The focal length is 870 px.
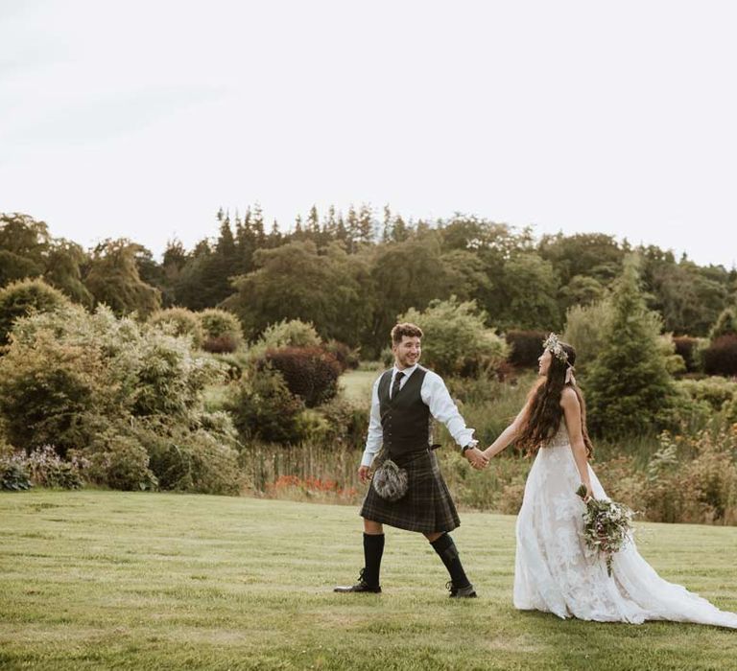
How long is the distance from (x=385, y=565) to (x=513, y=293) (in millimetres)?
42859

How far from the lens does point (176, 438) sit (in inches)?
583

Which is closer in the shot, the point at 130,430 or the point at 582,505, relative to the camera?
the point at 582,505

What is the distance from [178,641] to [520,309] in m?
45.4

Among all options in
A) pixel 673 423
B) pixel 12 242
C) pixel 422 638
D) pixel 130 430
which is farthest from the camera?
pixel 12 242

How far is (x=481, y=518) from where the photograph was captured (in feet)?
40.1

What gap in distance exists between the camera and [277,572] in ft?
23.0

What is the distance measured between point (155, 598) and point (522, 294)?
4451 centimetres

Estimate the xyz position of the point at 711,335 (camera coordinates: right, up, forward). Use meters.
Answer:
(13.30, 0.02, 33.81)

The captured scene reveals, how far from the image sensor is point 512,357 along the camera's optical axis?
3278cm

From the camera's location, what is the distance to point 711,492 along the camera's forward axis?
43.0 feet

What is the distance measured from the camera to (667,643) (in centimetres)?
493

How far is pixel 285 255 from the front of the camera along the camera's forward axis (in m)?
47.3

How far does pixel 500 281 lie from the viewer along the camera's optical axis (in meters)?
50.6

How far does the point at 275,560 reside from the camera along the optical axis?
772cm

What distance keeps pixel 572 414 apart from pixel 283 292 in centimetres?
4132

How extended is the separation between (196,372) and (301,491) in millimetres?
3386

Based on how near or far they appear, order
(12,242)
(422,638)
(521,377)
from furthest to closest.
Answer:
1. (12,242)
2. (521,377)
3. (422,638)

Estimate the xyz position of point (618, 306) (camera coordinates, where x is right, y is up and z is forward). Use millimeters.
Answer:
(6162, 721, 21500)

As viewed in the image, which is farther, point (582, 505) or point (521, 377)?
point (521, 377)

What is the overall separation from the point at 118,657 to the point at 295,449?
1387cm

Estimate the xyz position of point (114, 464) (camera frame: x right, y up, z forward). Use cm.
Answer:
(-389, -198, 1337)

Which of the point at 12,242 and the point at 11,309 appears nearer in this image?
the point at 11,309
